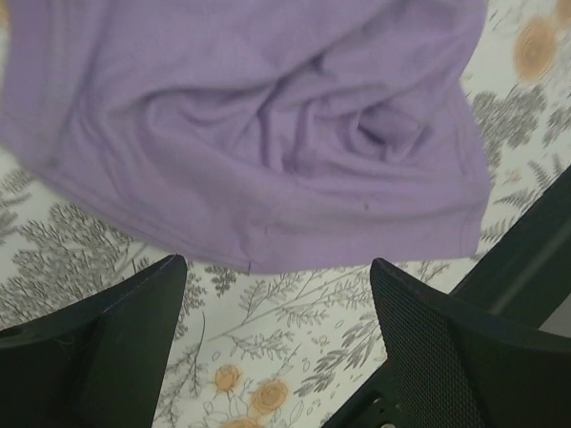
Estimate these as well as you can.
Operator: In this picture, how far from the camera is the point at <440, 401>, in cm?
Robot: That's 8.4 centimetres.
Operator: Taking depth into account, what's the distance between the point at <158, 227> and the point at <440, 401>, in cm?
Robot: They're about 16.9 centimetres apart.
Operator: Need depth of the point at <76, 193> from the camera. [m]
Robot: About 0.190 metres.
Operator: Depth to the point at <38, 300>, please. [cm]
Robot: It's about 19.7 centimetres away.
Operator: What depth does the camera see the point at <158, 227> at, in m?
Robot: The camera is 0.210 metres from the point at <158, 227>.
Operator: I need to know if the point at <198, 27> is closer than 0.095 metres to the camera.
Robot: No.
